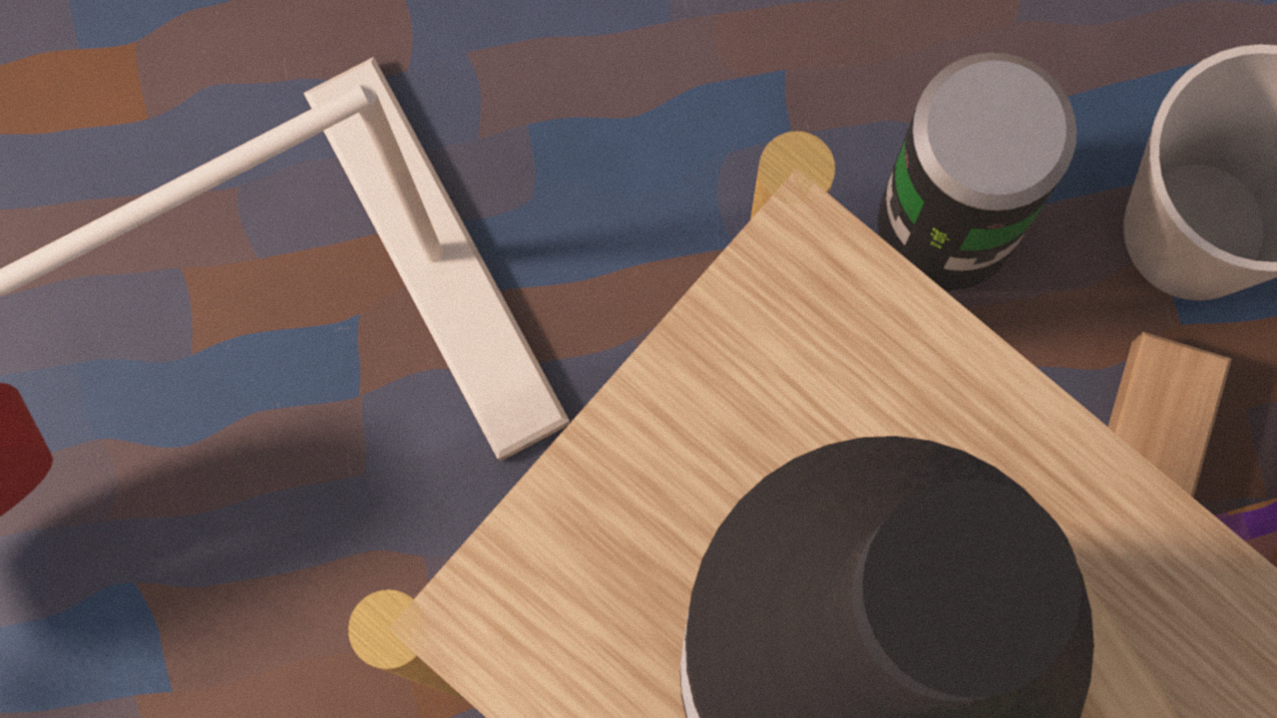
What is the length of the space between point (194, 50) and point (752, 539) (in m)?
0.534

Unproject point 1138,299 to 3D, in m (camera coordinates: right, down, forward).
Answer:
(0.189, -0.022, 0.867)

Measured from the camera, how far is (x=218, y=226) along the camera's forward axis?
0.876 m

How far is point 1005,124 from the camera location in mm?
741

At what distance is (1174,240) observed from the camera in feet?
2.567

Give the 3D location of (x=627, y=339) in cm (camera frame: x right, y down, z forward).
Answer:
(-0.4, -0.7, 86.6)

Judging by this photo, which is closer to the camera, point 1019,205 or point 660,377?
point 660,377

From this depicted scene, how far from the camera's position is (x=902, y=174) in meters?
0.782

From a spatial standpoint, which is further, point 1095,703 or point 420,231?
point 420,231

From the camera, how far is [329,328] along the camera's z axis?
86.8 centimetres

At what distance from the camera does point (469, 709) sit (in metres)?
0.842

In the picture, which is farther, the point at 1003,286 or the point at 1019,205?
the point at 1003,286

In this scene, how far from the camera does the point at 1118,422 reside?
0.836 m

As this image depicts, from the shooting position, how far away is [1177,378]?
0.837 meters

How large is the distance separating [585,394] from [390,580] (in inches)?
3.95

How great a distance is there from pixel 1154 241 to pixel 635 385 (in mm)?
266

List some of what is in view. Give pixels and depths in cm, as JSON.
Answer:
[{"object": "can", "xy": [976, 167], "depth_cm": 73.8}, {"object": "bottle", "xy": [896, 610], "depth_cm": 31.4}]

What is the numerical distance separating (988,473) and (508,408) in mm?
439
